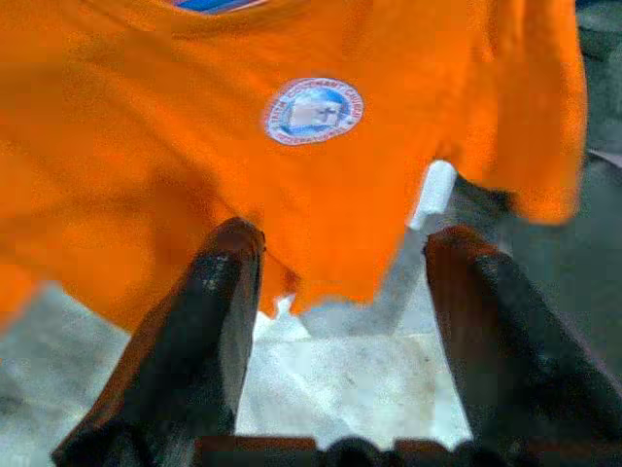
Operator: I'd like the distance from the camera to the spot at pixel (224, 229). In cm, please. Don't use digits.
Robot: nine centimetres
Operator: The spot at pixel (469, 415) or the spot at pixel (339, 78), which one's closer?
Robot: the spot at pixel (469, 415)
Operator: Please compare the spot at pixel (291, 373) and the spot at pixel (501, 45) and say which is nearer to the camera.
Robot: the spot at pixel (501, 45)
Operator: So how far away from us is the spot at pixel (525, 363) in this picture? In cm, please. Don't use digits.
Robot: six centimetres
